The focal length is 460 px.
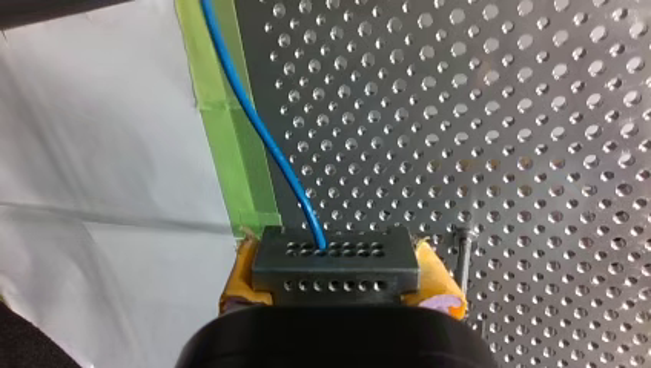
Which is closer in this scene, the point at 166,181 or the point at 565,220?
the point at 565,220

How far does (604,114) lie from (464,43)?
97 mm

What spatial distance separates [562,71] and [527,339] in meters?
0.210

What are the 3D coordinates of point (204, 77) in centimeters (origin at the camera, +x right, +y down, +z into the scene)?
(-9.7, -9.5, 36.6)

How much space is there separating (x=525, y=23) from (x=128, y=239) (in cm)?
40.9

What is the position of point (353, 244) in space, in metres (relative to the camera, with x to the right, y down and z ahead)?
(0.007, 0.013, 0.128)

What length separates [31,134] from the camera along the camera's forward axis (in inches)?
18.38

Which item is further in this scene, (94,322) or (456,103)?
(94,322)

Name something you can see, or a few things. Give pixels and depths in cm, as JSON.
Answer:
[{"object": "white sheet", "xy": [99, 154], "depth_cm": 44.4}, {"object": "green tape", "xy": [232, 138], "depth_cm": 38.1}, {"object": "dark connector", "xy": [333, 266], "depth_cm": 11.9}]

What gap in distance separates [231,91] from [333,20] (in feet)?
0.328

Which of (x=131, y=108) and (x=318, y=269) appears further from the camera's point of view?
(x=131, y=108)

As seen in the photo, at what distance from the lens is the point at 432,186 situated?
34.3 cm

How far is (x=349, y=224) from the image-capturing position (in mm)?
380

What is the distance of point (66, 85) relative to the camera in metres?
0.419

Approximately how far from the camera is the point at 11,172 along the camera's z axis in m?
0.504

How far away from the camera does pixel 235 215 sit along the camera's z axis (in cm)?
41.2

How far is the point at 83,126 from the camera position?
0.435 metres

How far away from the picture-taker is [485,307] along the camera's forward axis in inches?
14.58
